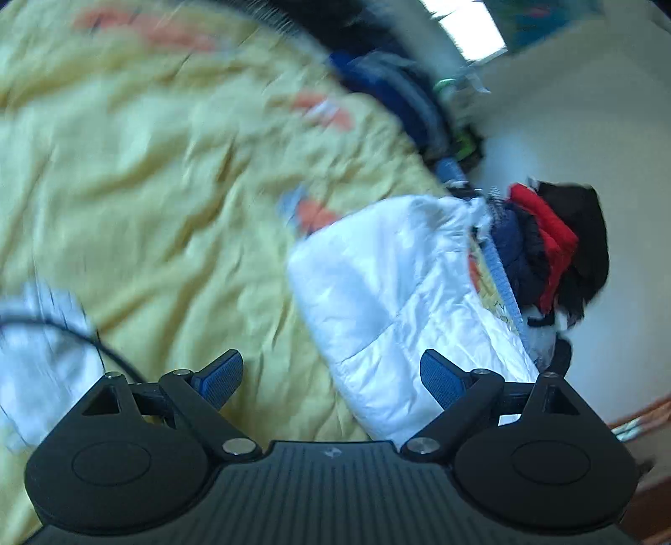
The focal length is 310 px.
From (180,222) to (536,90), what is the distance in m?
3.006

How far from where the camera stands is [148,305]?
5.13 inches

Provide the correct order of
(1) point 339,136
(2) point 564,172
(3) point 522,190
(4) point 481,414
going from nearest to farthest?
1. (4) point 481,414
2. (1) point 339,136
3. (3) point 522,190
4. (2) point 564,172

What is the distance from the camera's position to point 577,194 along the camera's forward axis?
1317mm

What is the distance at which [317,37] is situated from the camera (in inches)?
21.49

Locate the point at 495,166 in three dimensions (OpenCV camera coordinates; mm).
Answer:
(1317, -907, 2165)

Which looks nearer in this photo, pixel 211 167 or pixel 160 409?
pixel 160 409

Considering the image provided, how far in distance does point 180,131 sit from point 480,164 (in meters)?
2.608

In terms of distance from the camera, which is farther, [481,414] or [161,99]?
[161,99]

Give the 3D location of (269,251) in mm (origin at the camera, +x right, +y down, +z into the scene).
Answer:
(-41, -18, 204)

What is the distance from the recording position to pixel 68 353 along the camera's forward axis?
0.308 feet

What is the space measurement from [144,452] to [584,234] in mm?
1815

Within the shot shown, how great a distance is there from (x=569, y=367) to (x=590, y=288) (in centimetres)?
57.0

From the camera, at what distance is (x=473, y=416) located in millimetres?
70

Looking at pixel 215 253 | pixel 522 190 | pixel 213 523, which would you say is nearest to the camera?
pixel 213 523

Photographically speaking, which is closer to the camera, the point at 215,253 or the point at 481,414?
the point at 481,414

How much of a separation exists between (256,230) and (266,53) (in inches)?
12.90

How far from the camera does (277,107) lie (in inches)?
10.67

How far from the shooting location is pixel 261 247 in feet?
0.654

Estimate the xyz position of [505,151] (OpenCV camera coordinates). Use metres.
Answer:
(1.409, -1.036, 2.112)

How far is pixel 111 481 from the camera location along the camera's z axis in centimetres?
4.0

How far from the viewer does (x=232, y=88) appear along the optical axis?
0.246 meters

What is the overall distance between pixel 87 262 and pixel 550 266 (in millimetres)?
1669
